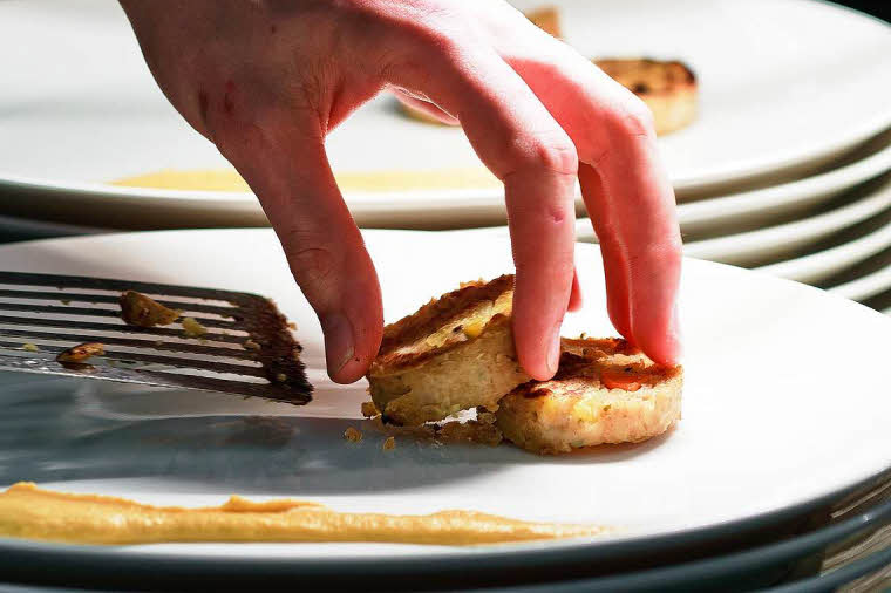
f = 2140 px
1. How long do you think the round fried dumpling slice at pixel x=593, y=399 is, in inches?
1.9
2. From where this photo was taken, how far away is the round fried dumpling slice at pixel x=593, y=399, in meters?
0.559
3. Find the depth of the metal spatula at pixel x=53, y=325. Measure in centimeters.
60.7
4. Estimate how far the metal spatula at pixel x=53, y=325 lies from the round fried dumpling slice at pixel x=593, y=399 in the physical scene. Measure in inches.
6.1
